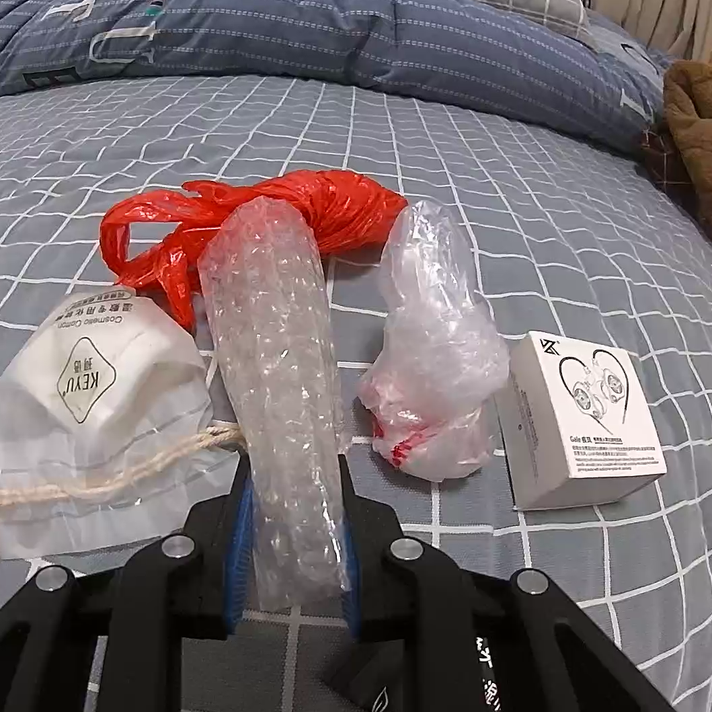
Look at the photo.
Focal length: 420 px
**Question:** After rotating the image 180 degrees, does the bubble-wrap roll appear to the left of the white drawstring pouch?
**Answer:** yes

**Question:** If the white drawstring pouch were moved halfway toward the bubble-wrap roll, would it then be left of the bubble-wrap roll in the camera's view?
**Answer:** yes

